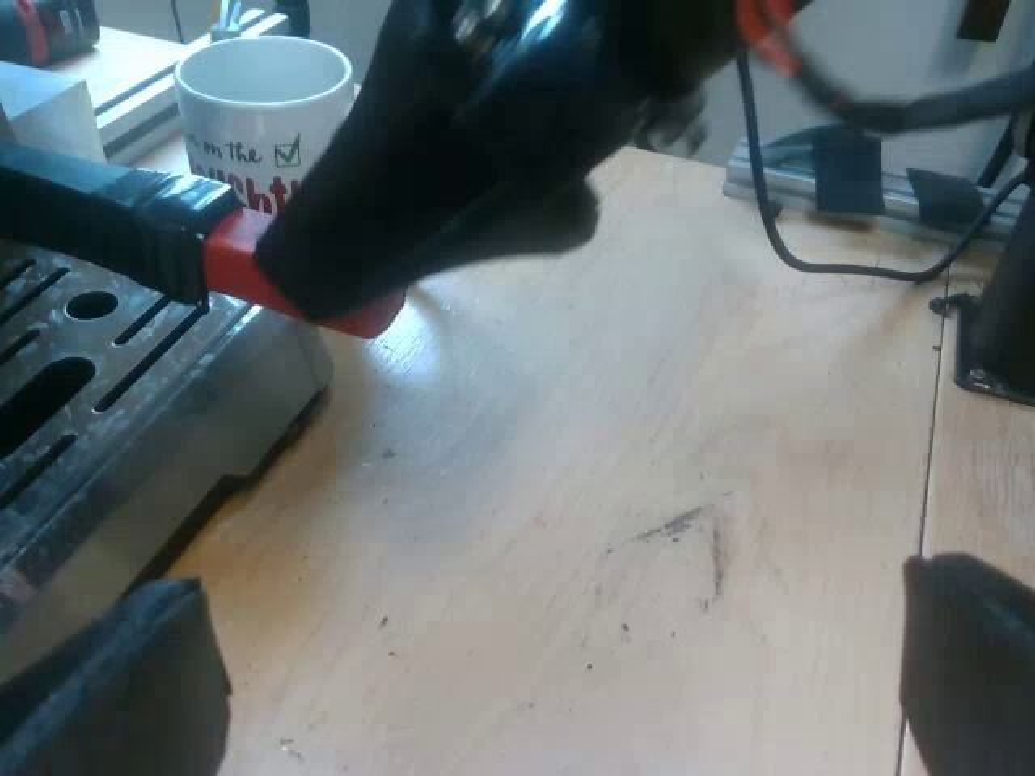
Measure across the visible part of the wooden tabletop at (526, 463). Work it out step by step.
Physical span: about 27.2 cm
Endpoints: (280, 463), (924, 463)
Span in the image = 924 - 280 = 644 px
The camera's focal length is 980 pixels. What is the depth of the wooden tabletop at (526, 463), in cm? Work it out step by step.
Distance from the camera = focal length * physical span / span in the image = 980 * 27.2 / 644 = 41.4 cm
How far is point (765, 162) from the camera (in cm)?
58.9
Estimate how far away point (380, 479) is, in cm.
39.9
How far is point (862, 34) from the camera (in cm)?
56.8
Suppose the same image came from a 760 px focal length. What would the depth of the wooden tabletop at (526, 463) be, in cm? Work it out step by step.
Distance from the camera = focal length * physical span / span in the image = 760 * 27.2 / 644 = 32.1 cm
